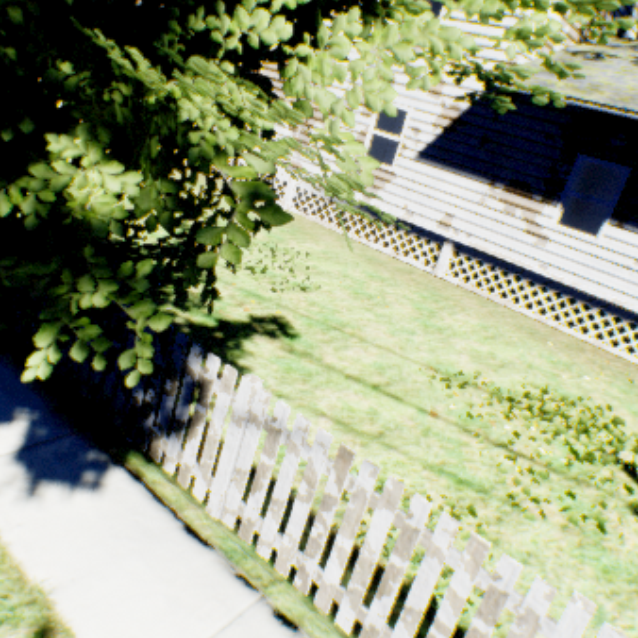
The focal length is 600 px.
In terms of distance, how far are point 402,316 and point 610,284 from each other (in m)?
4.54

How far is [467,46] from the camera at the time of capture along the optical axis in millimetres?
1211

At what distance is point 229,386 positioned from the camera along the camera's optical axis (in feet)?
15.5

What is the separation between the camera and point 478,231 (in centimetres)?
1387

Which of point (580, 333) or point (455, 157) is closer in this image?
point (580, 333)

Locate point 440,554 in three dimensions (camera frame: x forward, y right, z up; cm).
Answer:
(385, 73, -141)

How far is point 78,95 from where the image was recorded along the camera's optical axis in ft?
5.55

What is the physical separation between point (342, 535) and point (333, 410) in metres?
3.04

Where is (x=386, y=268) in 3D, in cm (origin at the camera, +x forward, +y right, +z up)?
(1411, 153, 121)

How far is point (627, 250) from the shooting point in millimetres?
12202

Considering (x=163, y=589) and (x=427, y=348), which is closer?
(x=163, y=589)

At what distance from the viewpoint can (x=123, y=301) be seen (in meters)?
1.64

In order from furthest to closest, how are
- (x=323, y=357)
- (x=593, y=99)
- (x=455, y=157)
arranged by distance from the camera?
(x=455, y=157)
(x=593, y=99)
(x=323, y=357)

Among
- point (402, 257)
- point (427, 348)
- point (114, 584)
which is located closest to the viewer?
point (114, 584)

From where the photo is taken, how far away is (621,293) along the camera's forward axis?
40.6ft

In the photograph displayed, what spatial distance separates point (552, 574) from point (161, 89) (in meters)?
5.69

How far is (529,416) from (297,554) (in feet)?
16.7

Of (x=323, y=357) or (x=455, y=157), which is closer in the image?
(x=323, y=357)

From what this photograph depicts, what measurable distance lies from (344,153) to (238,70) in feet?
1.47

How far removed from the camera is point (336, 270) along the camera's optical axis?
42.1ft

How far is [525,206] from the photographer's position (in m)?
13.2

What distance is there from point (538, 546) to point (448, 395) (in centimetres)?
275

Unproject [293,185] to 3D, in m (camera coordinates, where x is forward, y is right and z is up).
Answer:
(16.77, -0.75, 3.80)
